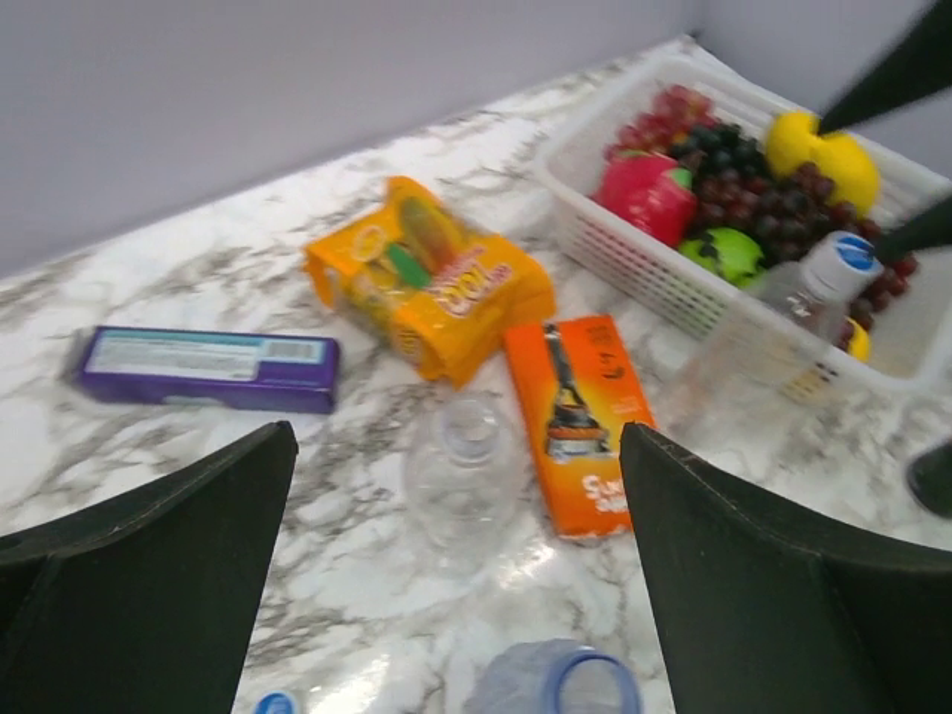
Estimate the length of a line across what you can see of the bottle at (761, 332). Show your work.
True size ≈ 5.8 cm
Endpoints: (735, 304), (800, 374)
Size in pixels = √((800 − 735)² + (374 − 304)²) = 96 px
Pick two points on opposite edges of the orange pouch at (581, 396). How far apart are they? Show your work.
True size ≈ 17.9 cm
Endpoints: (562, 322), (617, 531)
Size in pixels = √((617 − 562)² + (531 − 322)²) = 216 px
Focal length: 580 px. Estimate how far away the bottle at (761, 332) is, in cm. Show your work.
Distance = focal length × true size / size in pixels = 580 × 5.8 / 96 = 35.0 cm
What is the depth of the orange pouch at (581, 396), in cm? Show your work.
Distance = focal length × true size / size in pixels = 580 × 17.9 / 216 = 48.1 cm
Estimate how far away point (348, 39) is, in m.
0.53
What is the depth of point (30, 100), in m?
0.43
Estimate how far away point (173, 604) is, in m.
0.09
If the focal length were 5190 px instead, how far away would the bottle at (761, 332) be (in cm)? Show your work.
Distance = focal length × true size / size in pixels = 5190 × 5.8 / 96 = 313.6 cm
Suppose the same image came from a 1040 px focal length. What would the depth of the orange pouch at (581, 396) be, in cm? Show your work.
Distance = focal length × true size / size in pixels = 1040 × 17.9 / 216 = 86.2 cm
